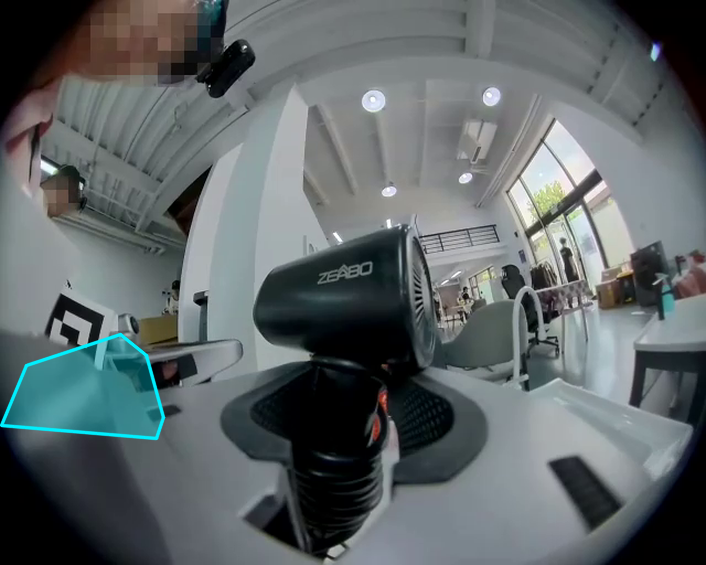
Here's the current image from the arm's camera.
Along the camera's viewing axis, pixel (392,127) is 3.37 metres out.
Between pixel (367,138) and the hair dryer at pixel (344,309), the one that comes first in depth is the hair dryer at pixel (344,309).
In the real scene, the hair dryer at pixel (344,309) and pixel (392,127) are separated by 5.28 metres, point to point.
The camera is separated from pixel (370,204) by 5.79 metres.
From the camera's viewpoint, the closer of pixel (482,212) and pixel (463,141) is pixel (463,141).
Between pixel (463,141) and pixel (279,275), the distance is 5.78 metres.
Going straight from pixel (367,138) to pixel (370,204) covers 2.31 metres.
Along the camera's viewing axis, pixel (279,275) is 0.11 metres out.
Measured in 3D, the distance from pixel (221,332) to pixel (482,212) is 7.29 metres.
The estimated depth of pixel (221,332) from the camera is 0.36 metres.
